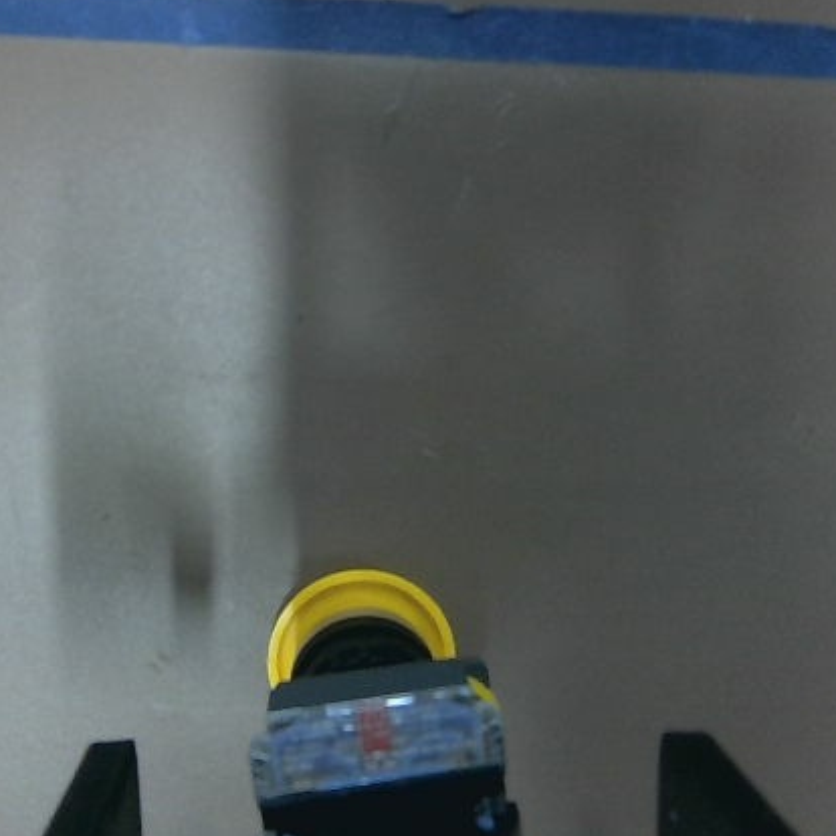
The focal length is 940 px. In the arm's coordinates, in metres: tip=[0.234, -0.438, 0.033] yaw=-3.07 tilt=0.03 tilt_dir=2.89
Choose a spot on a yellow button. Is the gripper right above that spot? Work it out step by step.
Yellow button: at (364, 746)
Where the gripper would land: (393, 763)
Gap right in the image ≈ -0.006 m
Gap up in the image ≈ 0.015 m
Image right, in the arm's axes = (cos(yaw), sin(yaw)) = (cos(-3.07), sin(-3.07)) = (-0.997, -0.072)
Image up, in the arm's axes = (-sin(yaw), cos(yaw)) = (0.072, -0.997)
Move = gap right · image right + gap up · image up = -0.006 · (-0.997, -0.072) + 0.015 · (0.072, -0.997) = (0.007, -0.015) m
Target = tip + move = (0.234, -0.438) + (0.007, -0.015) = (0.241, -0.453) m
Distance to move = √(0.007² + (-0.015)²) = 0.017 m
Lined up (within 0.02 m)? 0.017 < 0.02, so yes
